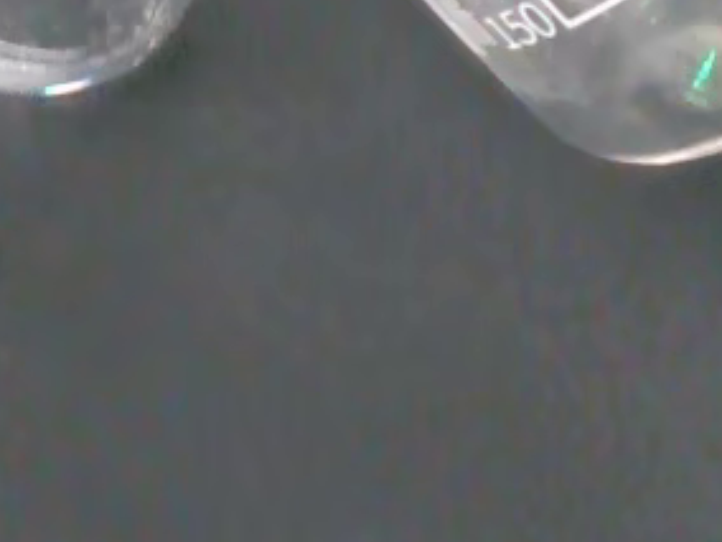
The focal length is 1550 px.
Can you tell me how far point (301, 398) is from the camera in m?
0.29

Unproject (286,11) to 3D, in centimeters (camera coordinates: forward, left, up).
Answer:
(30.2, 1.4, 5.0)

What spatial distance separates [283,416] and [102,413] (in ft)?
0.11

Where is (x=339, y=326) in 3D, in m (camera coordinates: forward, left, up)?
(0.297, 0.004, -0.011)

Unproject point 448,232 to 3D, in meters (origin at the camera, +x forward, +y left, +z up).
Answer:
(0.305, -0.017, 0.007)

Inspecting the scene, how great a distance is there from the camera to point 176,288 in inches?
11.39

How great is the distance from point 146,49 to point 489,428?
9.8 cm

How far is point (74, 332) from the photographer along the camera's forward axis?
0.28m

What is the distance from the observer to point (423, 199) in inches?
11.99

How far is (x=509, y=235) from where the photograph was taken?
30.8cm

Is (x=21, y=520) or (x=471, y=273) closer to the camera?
(x=21, y=520)

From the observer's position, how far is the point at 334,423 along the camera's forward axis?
0.29 metres

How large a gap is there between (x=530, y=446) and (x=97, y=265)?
9.1 cm

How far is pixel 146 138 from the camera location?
11.48 inches

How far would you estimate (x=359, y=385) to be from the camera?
0.971ft

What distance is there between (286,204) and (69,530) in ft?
0.24

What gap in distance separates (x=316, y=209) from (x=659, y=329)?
7.5cm

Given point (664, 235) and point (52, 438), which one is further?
point (664, 235)

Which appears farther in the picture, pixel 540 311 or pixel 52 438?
pixel 540 311

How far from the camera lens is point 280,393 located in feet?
0.96

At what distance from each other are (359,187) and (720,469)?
93mm
